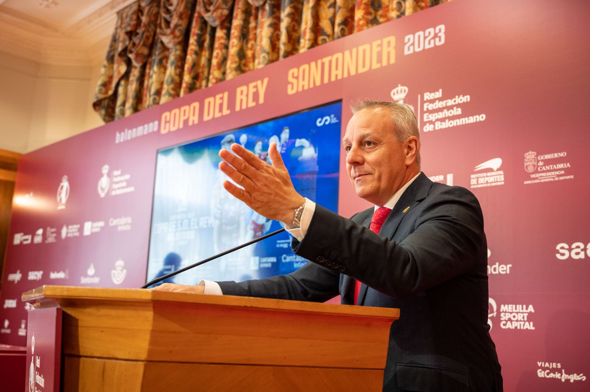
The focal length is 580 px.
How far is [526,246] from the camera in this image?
242 cm

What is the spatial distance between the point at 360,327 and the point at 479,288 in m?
0.47

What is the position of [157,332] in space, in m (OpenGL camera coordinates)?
(-0.24, -0.24, -1.03)

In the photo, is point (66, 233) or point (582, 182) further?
point (66, 233)

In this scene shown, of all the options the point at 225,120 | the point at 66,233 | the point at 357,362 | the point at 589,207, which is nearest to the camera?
the point at 357,362

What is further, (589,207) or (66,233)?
(66,233)

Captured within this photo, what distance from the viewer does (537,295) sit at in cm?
236

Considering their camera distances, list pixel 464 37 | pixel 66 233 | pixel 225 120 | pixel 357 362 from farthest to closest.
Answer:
pixel 66 233, pixel 225 120, pixel 464 37, pixel 357 362

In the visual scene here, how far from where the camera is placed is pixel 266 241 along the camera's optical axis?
12.3 ft

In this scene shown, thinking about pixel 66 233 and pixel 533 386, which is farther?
pixel 66 233

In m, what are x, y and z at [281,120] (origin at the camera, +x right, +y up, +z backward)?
(-0.09, 0.50, -3.80)

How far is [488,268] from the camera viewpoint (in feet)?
8.36

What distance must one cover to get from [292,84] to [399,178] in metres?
2.07

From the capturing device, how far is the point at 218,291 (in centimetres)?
172

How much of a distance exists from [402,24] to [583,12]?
0.98 m

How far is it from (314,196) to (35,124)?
5066mm

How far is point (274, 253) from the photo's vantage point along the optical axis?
12.0 ft

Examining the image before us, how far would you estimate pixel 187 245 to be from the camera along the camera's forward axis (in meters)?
4.30

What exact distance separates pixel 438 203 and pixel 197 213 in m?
2.95

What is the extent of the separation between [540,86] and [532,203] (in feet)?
1.68

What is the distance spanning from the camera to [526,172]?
97.7 inches

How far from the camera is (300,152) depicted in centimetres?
360

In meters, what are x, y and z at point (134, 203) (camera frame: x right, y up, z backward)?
(-1.37, -0.07, -4.94)
